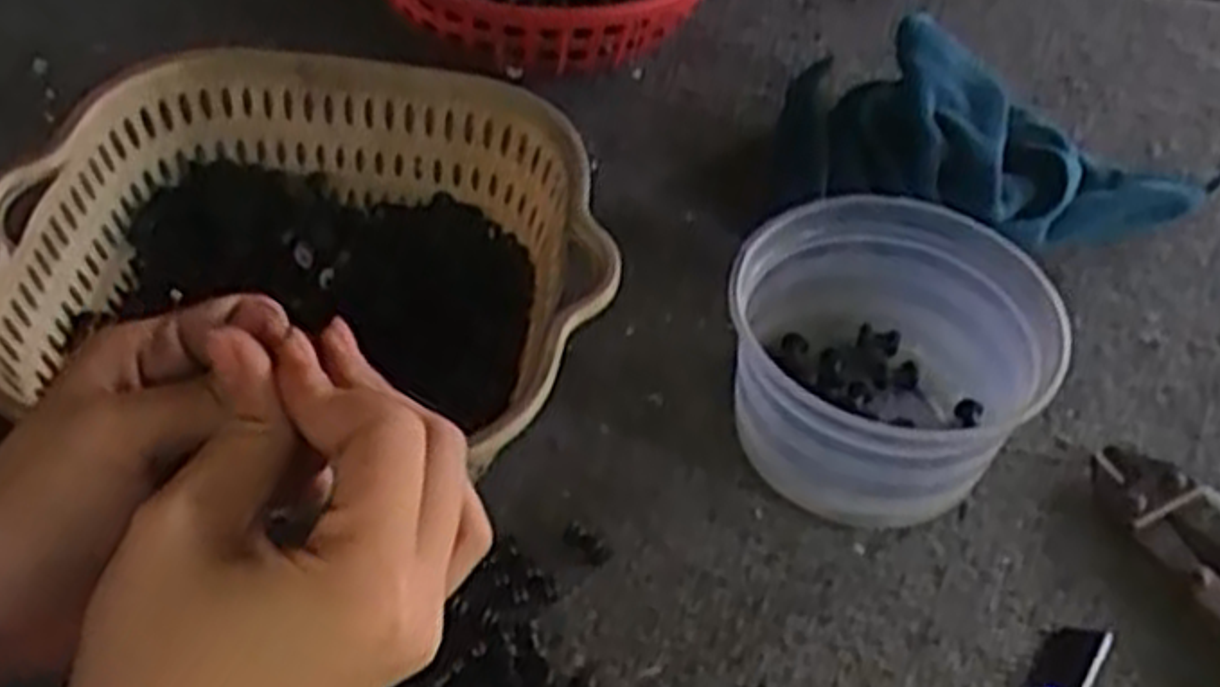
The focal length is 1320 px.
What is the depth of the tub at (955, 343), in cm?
49.2
